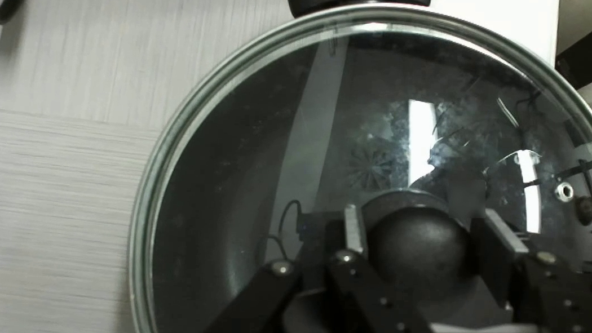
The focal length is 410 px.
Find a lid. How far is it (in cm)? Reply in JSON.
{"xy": [381, 101], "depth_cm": 19.7}
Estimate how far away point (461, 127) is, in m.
0.199
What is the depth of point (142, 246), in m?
0.185
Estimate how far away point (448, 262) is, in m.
0.157
